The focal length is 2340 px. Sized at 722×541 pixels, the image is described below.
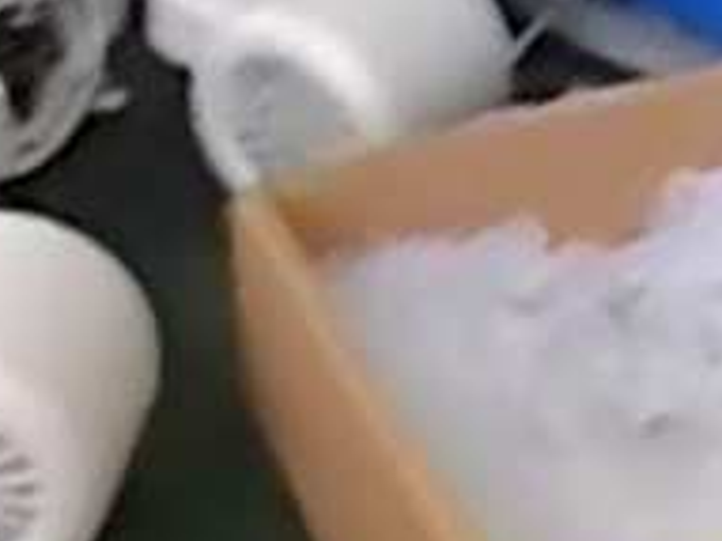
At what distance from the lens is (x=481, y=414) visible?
1.520 feet

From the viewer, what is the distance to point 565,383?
471 mm

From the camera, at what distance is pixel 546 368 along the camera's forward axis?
47.3 cm

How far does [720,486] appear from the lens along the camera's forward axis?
0.46 metres

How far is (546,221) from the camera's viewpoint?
0.49 meters

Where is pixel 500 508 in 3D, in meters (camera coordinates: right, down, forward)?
(0.027, 0.046, 0.455)

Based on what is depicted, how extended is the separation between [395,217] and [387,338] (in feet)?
0.09

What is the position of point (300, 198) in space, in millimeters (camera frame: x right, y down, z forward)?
(-12, -14, 470)

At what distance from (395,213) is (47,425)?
95 millimetres

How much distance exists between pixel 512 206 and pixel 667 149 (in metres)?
0.04

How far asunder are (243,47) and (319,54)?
0.060ft

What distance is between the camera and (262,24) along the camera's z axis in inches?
20.61

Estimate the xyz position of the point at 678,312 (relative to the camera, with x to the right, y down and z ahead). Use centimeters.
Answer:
(6.6, 0.9, 48.3)

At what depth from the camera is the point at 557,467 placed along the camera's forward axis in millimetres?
461

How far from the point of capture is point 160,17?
1.780ft

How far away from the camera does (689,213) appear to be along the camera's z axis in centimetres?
49.2

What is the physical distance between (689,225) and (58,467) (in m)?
0.15
